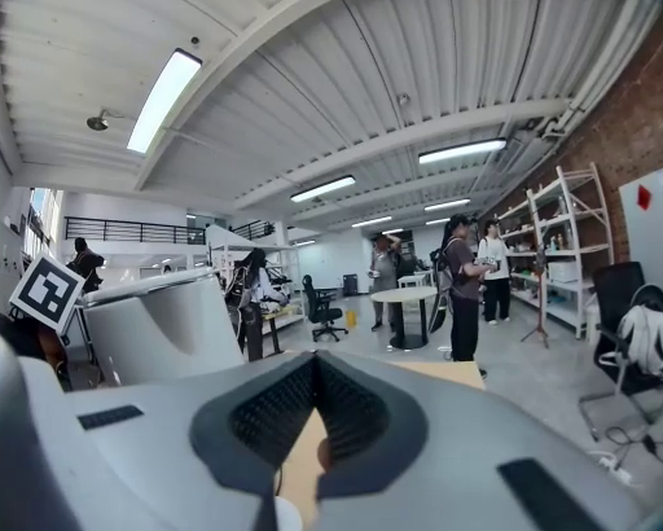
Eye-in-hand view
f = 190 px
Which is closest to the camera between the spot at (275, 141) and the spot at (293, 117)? The spot at (293, 117)
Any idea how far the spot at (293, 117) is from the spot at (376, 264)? 246 cm
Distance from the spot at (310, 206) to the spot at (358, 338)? 320 cm
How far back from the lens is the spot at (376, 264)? 325 cm
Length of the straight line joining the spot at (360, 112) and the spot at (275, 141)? 109 cm
